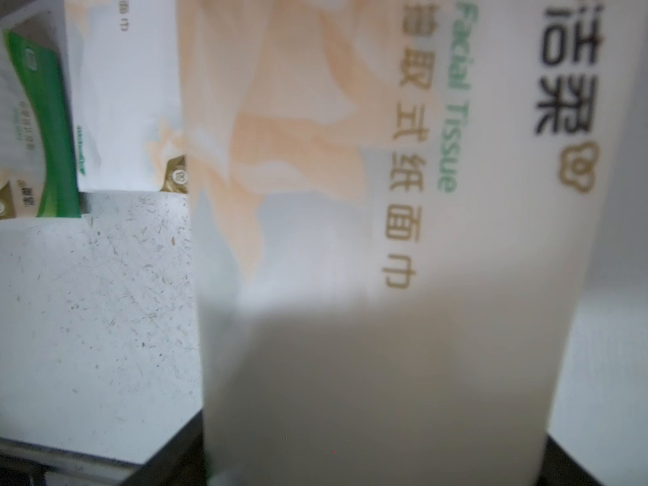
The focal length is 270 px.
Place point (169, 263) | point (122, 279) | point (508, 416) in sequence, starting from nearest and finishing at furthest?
point (508, 416) < point (169, 263) < point (122, 279)

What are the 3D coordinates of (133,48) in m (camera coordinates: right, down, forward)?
(-0.101, -0.097, 0.156)

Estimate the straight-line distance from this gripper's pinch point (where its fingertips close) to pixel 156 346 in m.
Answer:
0.221

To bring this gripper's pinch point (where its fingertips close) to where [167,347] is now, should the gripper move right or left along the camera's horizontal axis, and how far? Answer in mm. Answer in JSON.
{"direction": "left", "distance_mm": 142}

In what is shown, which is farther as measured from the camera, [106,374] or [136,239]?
[106,374]

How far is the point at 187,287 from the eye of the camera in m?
0.232

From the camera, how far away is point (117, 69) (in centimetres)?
16.1

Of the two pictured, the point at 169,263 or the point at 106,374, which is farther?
the point at 106,374

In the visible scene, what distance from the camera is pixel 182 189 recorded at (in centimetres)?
15.8

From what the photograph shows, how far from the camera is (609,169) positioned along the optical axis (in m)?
0.121

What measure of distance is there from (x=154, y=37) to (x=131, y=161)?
62mm

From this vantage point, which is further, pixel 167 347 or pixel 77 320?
pixel 77 320

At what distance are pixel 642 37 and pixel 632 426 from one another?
7.55 inches

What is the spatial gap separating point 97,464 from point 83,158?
0.284 m

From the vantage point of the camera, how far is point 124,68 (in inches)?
6.27

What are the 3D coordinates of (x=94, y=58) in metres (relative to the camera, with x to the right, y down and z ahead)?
(-0.127, -0.096, 0.165)

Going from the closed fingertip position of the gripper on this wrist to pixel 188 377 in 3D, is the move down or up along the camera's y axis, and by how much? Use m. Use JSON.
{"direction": "down", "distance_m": 0.055}

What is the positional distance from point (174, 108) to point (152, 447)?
0.274 meters

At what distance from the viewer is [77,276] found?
276mm

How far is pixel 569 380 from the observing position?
0.144 m

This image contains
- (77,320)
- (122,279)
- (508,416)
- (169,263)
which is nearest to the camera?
(508,416)

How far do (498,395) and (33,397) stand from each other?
442 millimetres

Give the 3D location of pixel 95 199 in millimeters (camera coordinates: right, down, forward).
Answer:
(-197, -36, 258)

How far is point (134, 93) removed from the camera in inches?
6.24

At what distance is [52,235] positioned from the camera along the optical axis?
28.2cm

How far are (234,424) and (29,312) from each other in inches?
14.00

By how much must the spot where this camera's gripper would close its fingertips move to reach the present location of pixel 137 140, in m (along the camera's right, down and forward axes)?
(-0.113, -0.102, 0.066)
